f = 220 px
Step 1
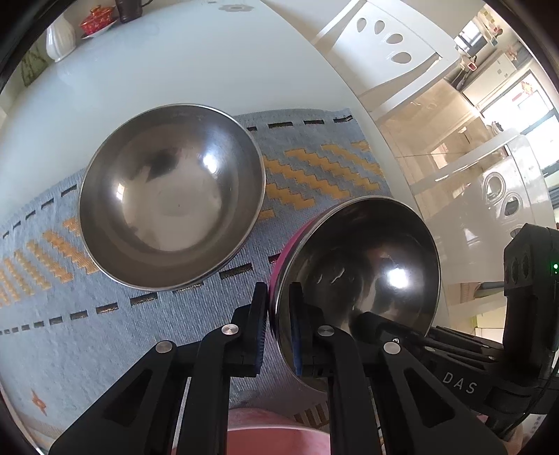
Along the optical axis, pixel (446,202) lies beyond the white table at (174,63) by seventeen centimetres.
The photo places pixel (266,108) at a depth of twenty centimetres.
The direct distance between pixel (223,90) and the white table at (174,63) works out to eleven centimetres.
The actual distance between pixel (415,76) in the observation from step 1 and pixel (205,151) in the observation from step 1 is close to forty-nine centimetres.
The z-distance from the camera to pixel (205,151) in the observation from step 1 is thirteen centimetres.
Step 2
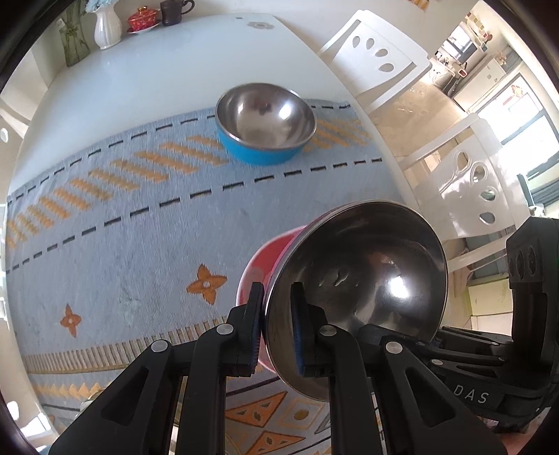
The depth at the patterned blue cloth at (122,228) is twenty centimetres.
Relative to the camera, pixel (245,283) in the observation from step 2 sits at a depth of fifteen centimetres.
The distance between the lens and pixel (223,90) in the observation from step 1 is twenty centimetres.
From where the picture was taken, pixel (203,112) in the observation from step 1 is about twelve centimetres away.
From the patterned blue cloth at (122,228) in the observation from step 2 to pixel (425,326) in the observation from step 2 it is thirty centimetres.
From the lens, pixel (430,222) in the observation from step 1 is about forty-one centimetres away.
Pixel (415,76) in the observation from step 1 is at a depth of thirty centimetres.
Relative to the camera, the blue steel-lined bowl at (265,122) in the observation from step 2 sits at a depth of twenty-five centimetres.
